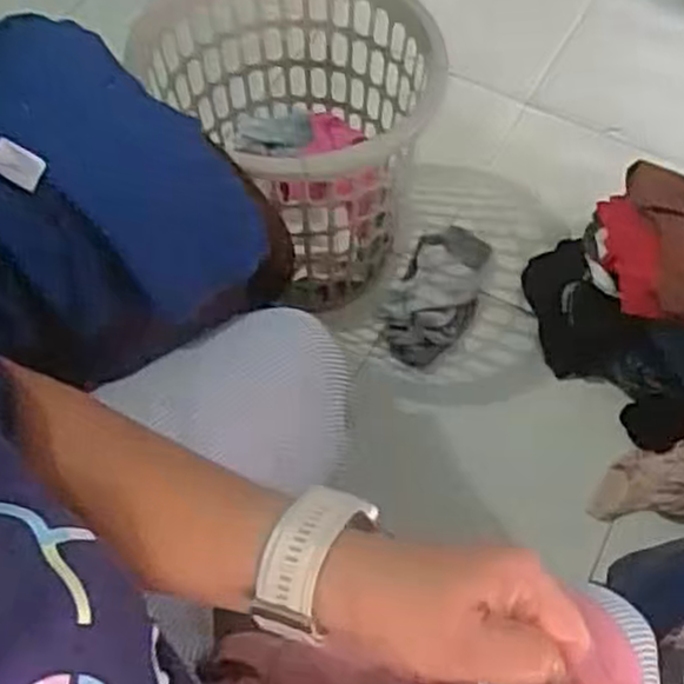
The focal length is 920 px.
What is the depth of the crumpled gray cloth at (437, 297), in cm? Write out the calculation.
Opposite edges: (469, 230), (402, 364)
Real size ≈ 21.4 cm
Size in pixels = √((469 − 402)² + (364 − 230)²) = 150 px
Depth = focal length × real size ÷ size in pixels = 920 × 21.4 ÷ 150 = 131.3 cm
